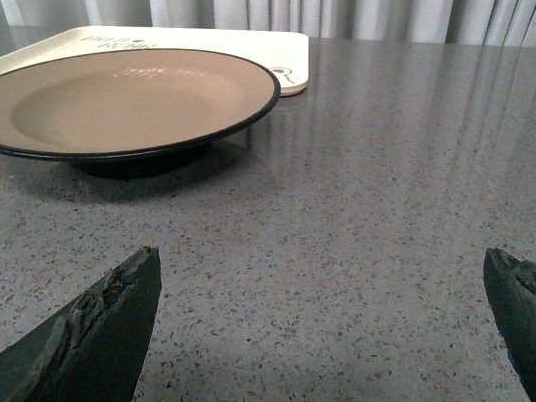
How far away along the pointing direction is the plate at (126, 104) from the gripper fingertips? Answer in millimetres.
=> 238 millimetres.
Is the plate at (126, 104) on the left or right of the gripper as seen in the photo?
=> Left.
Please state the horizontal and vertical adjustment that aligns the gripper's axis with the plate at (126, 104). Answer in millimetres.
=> Left by 138 millimetres / down by 49 millimetres.
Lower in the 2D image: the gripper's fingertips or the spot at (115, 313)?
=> The spot at (115, 313).
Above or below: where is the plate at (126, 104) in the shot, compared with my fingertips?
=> Above.
